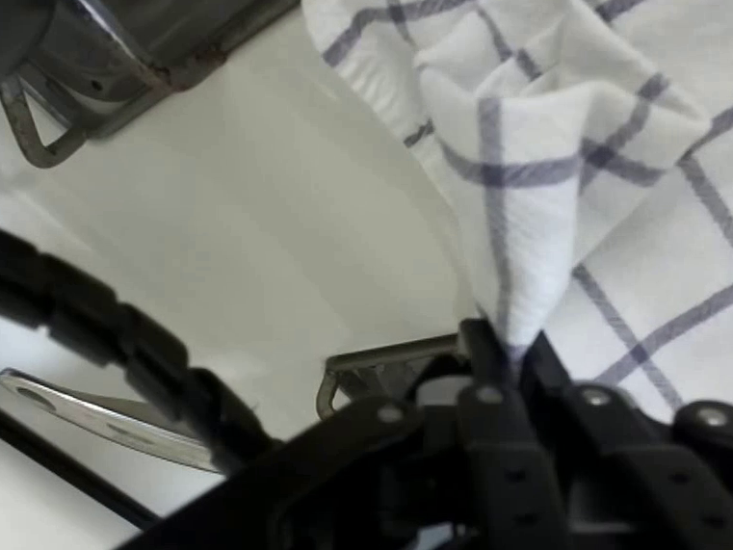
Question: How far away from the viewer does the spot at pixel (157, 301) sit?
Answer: 41.5cm

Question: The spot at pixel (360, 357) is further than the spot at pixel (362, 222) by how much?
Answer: 7.3cm

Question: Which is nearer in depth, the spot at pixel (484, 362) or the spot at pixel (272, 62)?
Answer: the spot at pixel (484, 362)

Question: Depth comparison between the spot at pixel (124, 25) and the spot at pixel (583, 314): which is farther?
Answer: the spot at pixel (124, 25)

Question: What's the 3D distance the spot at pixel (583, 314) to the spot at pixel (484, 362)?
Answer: 7.2cm

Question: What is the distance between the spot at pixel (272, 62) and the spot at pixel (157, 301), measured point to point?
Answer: 19.5cm

